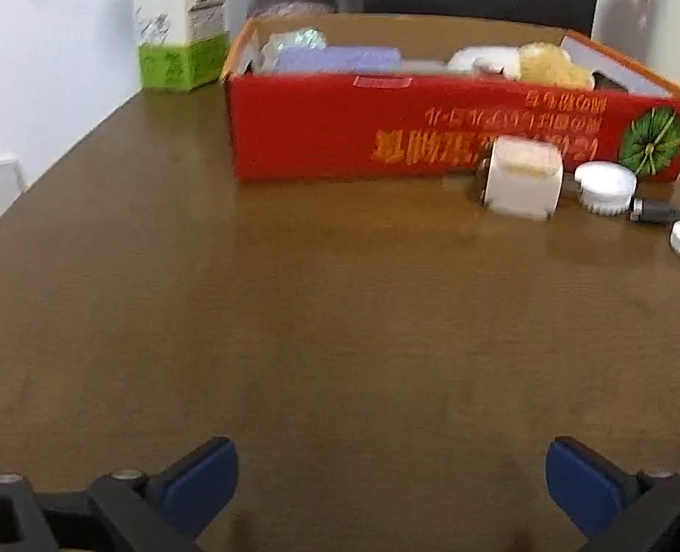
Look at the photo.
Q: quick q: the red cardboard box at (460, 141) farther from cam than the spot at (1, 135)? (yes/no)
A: No
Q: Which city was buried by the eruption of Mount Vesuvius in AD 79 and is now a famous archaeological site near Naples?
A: The city was Pompeii.
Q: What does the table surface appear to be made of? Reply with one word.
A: Wood
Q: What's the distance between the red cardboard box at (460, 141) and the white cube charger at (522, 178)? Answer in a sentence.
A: The distance is about 49 mm.
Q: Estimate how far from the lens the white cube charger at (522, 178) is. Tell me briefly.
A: Looks like 293 mm.
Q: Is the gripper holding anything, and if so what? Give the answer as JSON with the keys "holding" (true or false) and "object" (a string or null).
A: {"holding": false, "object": null}
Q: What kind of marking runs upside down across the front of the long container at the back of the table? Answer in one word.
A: Text
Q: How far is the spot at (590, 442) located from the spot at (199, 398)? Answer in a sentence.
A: My estimate is 144 mm.
